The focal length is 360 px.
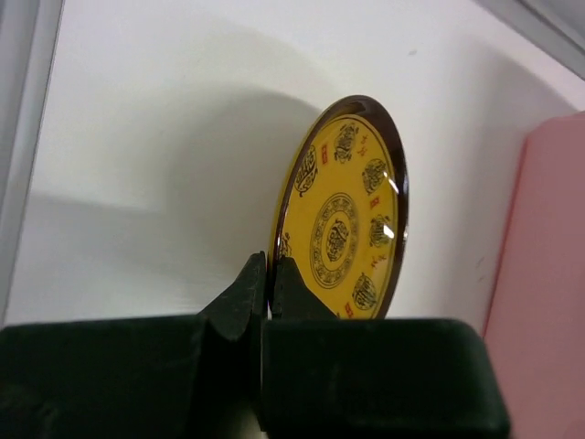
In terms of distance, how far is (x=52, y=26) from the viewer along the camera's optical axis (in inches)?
6.47

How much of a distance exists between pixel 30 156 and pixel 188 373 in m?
0.179

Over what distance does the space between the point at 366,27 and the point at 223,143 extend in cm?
13.3

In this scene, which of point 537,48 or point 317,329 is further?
point 537,48

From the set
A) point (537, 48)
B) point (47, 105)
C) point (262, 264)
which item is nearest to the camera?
point (262, 264)

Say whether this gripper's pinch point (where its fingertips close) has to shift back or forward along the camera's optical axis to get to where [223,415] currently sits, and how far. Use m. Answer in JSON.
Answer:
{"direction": "back", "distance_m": 0.097}

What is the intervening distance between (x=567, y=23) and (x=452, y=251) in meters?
0.272

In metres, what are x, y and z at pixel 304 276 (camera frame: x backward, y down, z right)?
(-0.182, 0.029, 0.005)

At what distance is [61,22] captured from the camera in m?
0.165

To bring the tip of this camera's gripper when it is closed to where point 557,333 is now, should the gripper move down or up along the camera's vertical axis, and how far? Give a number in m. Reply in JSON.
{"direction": "down", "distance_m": 0.071}

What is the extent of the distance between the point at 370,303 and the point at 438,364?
20.0 centimetres

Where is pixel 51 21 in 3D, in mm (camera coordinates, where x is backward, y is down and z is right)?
(-164, -92, -113)

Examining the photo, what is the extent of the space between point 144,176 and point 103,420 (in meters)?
0.176

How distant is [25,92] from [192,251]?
10.8 centimetres

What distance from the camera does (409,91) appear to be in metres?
0.270

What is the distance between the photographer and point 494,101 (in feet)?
1.048

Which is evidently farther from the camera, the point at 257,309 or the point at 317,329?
the point at 257,309

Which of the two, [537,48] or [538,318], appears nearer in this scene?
[538,318]

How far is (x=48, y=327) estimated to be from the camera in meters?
0.034

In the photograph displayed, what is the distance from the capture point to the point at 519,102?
33.7 centimetres

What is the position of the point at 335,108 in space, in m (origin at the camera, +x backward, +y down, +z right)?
(-0.168, -0.052, 0.019)

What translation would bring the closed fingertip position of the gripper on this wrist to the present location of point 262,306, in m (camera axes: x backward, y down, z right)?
(0.057, 0.004, -0.002)

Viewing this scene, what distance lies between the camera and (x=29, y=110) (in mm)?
164

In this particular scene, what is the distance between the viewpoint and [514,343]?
311 millimetres

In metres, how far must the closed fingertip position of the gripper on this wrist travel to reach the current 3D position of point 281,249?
0.006

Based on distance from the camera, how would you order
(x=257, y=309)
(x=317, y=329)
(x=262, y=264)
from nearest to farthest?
(x=317, y=329), (x=257, y=309), (x=262, y=264)

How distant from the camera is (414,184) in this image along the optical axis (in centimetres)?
28.2
